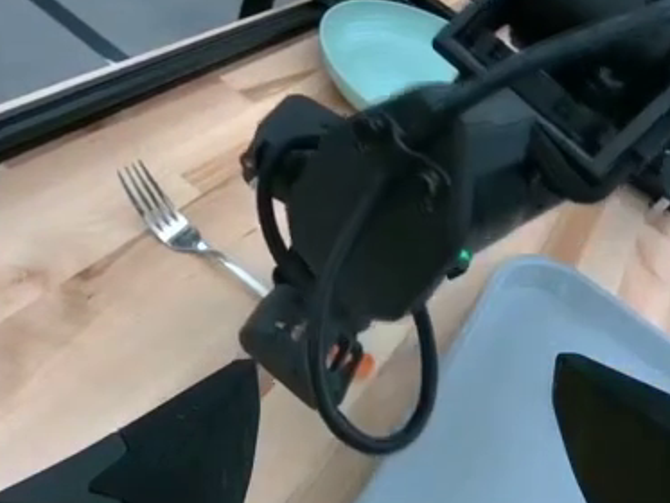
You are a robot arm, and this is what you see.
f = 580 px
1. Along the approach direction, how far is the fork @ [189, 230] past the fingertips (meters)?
0.286 m more.
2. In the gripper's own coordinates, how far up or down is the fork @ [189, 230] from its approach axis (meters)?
The gripper should go 0.047 m down.
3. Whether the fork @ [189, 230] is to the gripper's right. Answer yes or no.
no
